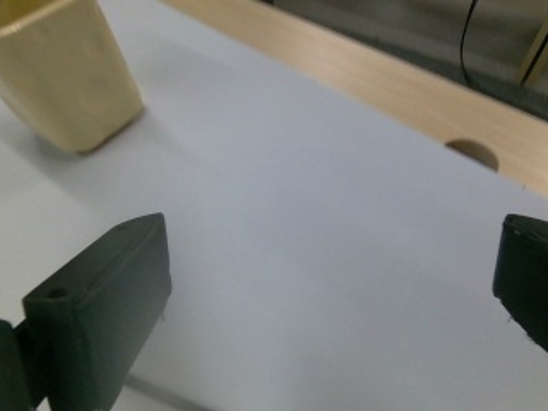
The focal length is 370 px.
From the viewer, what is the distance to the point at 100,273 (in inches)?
2.76

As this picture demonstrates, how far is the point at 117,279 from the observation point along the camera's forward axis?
0.072 meters

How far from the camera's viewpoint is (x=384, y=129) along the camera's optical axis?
306mm

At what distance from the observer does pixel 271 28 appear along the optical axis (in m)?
0.444

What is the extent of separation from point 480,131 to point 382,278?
0.185 metres

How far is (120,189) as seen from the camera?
0.978ft

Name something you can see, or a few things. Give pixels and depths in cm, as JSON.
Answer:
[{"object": "cup", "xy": [47, 69], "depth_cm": 25.7}]

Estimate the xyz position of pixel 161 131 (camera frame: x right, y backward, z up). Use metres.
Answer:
(-0.097, -0.331, 0.065)

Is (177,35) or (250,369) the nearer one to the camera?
(250,369)

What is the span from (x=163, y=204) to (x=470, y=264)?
0.220 m

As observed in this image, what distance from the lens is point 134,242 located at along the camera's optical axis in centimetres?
8.2

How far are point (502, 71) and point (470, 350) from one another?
1.468 m

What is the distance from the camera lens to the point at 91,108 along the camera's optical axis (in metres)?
0.295

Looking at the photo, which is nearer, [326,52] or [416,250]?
[416,250]

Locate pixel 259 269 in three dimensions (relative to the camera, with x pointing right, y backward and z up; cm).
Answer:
(-0.9, -24.8, -4.2)

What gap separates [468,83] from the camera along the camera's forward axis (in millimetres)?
1316

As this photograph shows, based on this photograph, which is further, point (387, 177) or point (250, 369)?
point (387, 177)

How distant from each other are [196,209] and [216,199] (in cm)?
1.7
